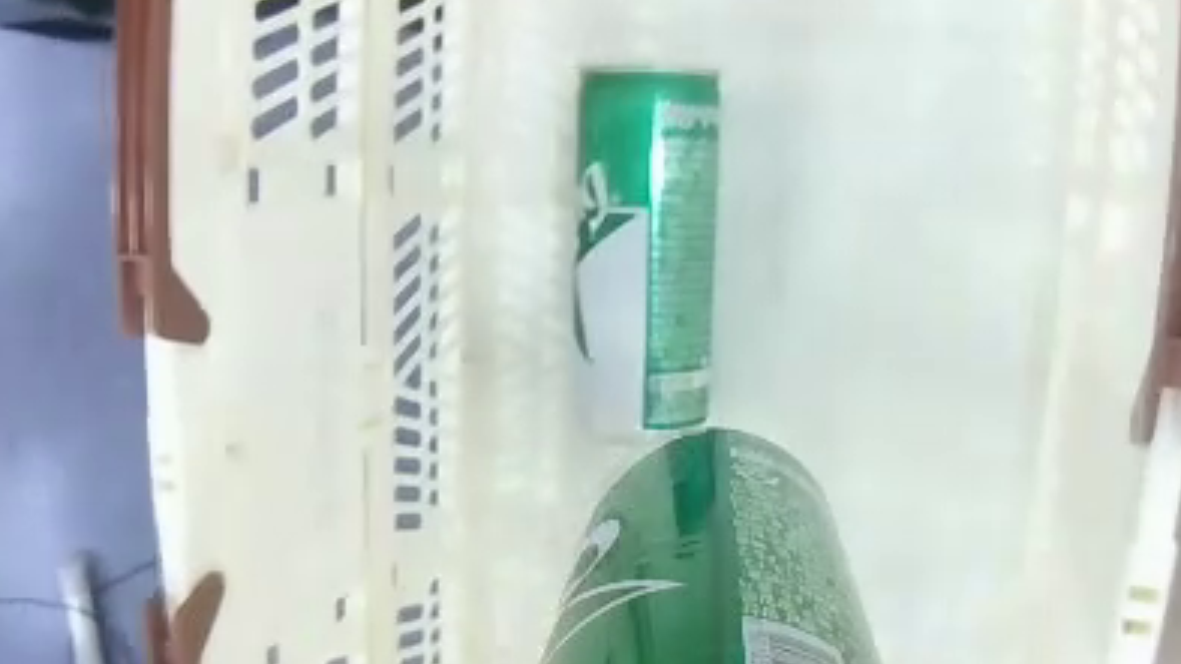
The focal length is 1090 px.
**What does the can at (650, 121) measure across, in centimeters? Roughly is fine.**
5

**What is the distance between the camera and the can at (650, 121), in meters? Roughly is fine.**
0.36

